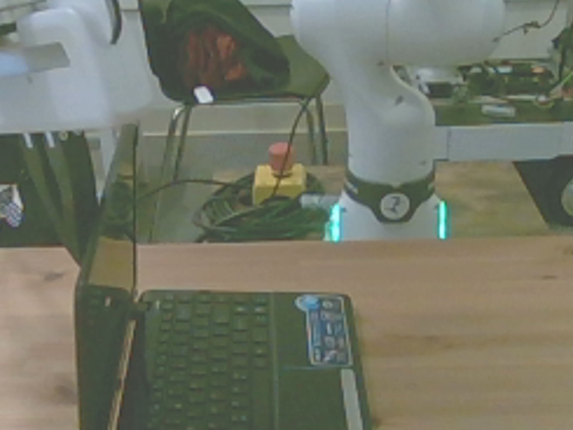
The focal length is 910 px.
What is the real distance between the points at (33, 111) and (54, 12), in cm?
7.7
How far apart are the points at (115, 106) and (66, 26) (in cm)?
5.3
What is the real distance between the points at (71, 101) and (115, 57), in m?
0.044
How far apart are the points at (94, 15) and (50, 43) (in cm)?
4.2
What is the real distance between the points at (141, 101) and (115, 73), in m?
0.024
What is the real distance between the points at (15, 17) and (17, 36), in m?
0.012
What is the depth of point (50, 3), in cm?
53.2
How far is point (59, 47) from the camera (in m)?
0.546
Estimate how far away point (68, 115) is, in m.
0.563
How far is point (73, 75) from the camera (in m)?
0.543
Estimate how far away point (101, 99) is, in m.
0.534
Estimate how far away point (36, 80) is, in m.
0.572
